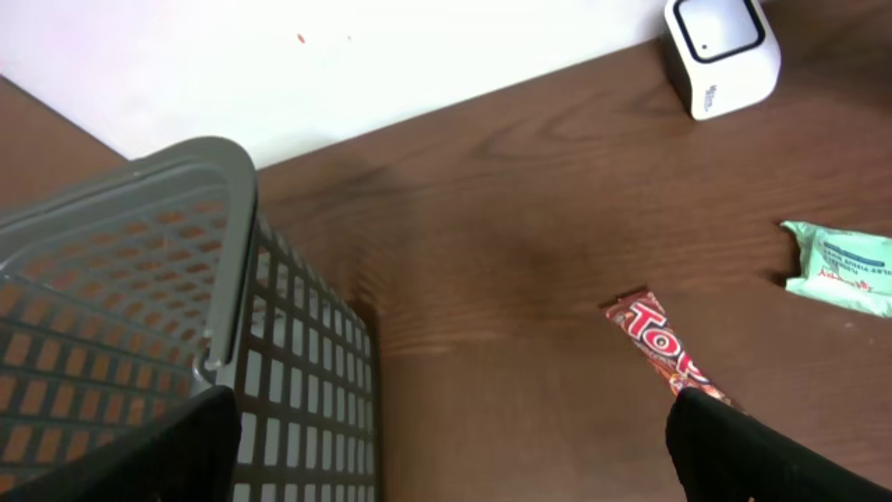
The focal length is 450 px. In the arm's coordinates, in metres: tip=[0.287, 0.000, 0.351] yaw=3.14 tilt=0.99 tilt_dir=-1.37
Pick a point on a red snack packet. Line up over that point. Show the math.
Red snack packet: at (636, 313)
Going straight down, the gripper lands at: (567, 481)
Error right in the picture ≈ 0.082 m
Error up in the picture ≈ 0.141 m
Picture right, in the arm's axes = (cos(yaw), sin(yaw)) = (cos(3.14), sin(3.14)) = (-1.000, 0.002)
Picture up, in the arm's axes = (-sin(yaw), cos(yaw)) = (-0.002, -1.000)
Move = error right * picture right + error up * picture up = 0.082 * (-1.000, 0.002) + 0.141 * (-0.002, -1.000) = (-0.082, -0.141) m
Goal = tip + move = (0.287, 0.000) + (-0.082, -0.141) = (0.205, -0.141) m
Distance to move = sqrt((-0.082)^2 + (-0.141)^2) = 0.163 m
Lined up already (within 0.02 m)? 0.163 >= 0.02, so no
